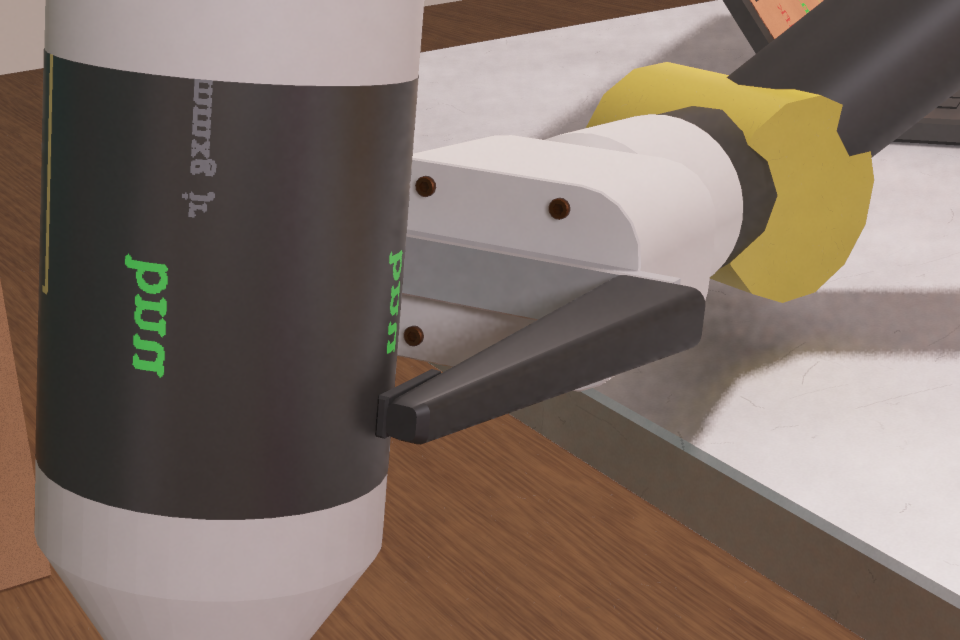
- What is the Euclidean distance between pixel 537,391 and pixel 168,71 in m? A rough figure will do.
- 0.10 metres.
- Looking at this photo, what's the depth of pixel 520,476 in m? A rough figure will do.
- 2.02 metres.
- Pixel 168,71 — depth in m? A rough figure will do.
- 0.24 metres.
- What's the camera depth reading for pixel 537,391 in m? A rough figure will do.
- 0.30 metres.
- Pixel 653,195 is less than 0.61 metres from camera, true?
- Yes.
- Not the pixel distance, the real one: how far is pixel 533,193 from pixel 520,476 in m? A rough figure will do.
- 1.67 metres.
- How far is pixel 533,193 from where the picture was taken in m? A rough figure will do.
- 0.37 metres.
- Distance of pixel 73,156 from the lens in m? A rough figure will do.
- 0.25 metres.
